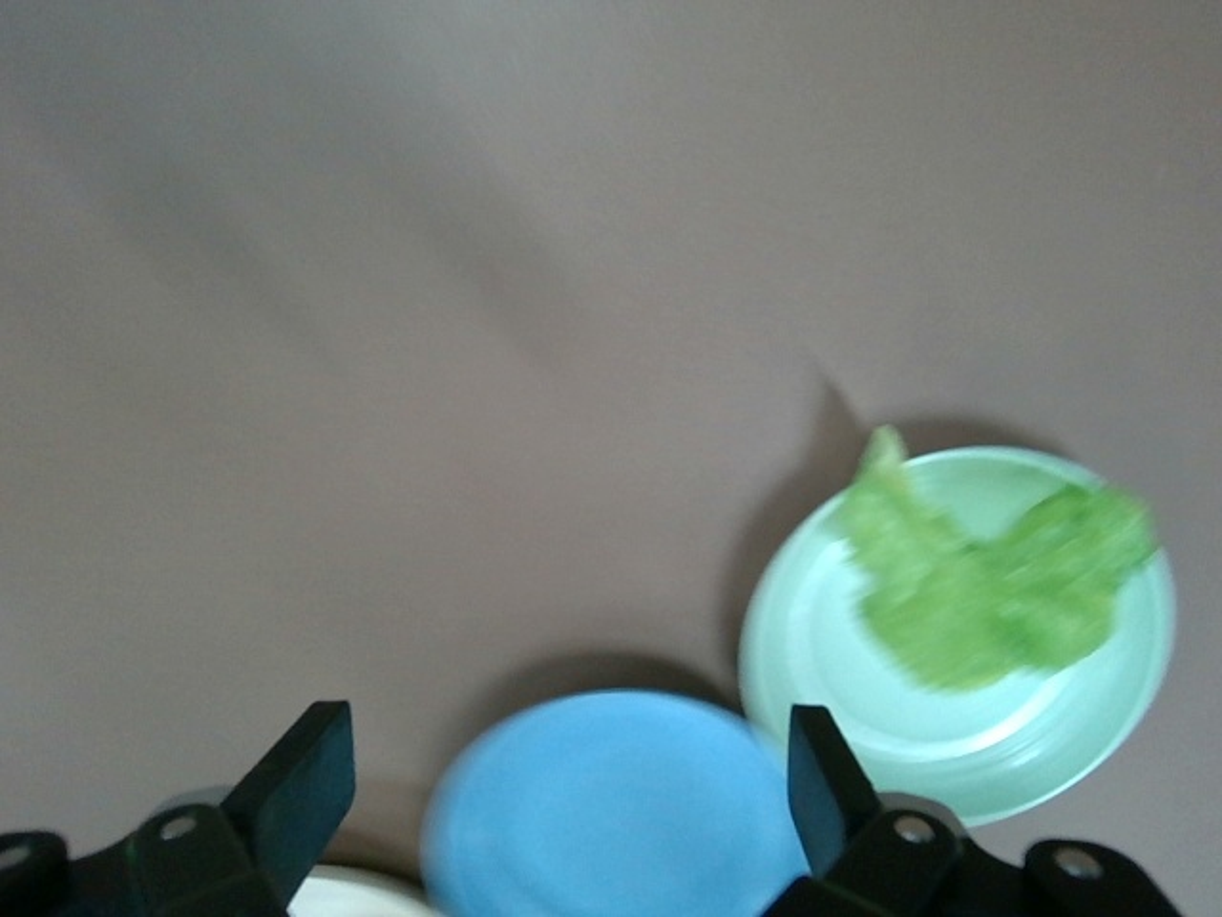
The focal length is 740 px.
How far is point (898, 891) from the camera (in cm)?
9.3
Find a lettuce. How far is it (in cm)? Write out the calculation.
Position in the image: (976, 583)
Edge pixels: (848, 544), (1114, 613)
Apparent span = sqrt((1114 - 848)^2 + (613 - 544)^2) = 275 px
Physical span: about 13.2 cm
Distance = focal length * physical span / apparent span = 740 * 13.2 / 275 = 35.5 cm
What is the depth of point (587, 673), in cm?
38.2
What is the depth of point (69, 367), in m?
0.344
